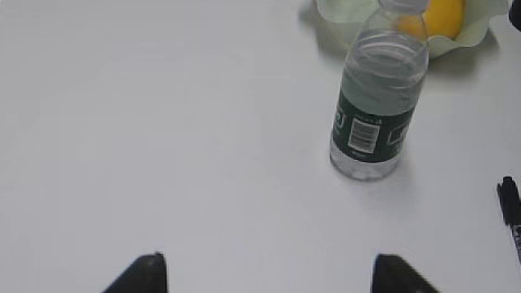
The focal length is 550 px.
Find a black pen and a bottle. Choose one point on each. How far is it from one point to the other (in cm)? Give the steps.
Black pen: at (509, 198), depth ~ 43.9 cm
Bottle: at (387, 56), depth ~ 37.5 cm
Difference in the image plane ~ 15.1 cm
Depth difference = 43.9 - 37.5 = 6.4 cm
Total distance = sqrt(difference in the image plane**2 + depth difference**2) = sqrt(15.1**2 + 6.4**2) = 16.4 cm
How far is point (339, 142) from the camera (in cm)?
44.3
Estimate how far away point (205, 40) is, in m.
0.579
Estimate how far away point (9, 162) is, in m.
0.458
